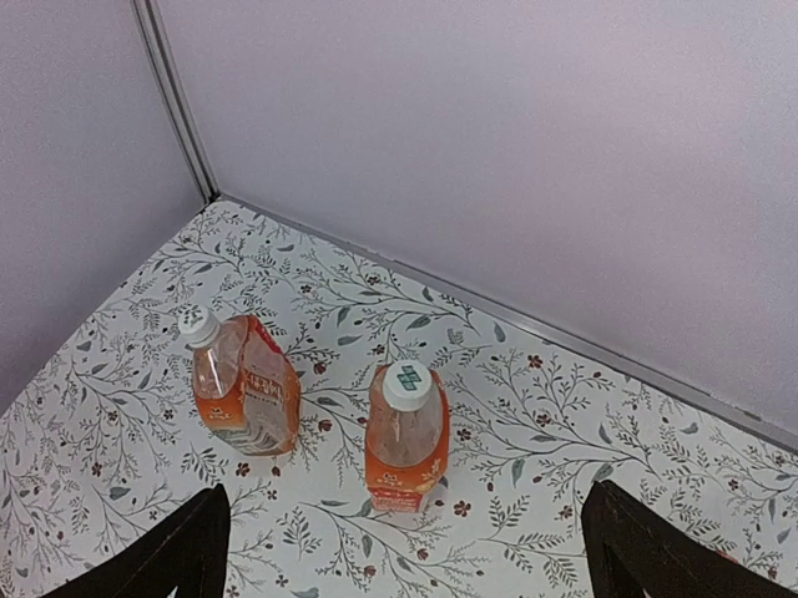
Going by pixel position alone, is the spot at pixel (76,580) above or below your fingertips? Below
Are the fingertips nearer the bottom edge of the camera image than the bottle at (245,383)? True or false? True
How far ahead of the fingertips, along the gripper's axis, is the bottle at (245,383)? 214 millimeters
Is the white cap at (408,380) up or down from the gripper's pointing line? Down
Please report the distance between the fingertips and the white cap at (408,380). 166 millimeters
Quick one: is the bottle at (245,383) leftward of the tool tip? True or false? True
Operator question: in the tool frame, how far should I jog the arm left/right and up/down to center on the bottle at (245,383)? 133 millimeters to the left, 123 millimeters down
